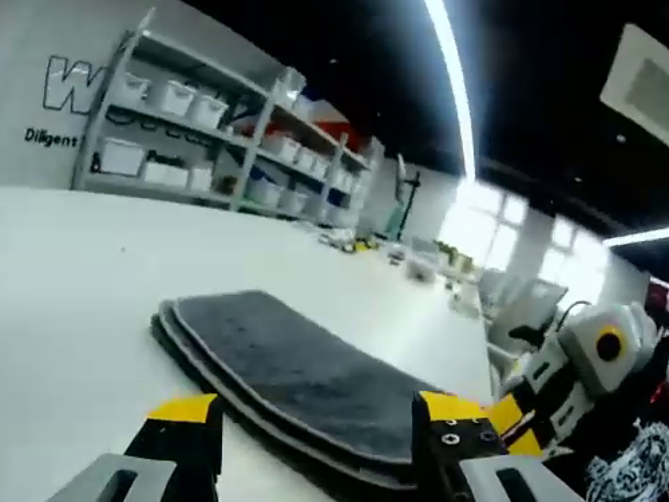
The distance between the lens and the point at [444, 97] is 11 ft.
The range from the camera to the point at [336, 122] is 15 ft.
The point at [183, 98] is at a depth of 6 ft.
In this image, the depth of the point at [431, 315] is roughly 2 ft.
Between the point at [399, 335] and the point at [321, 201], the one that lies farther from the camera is the point at [321, 201].
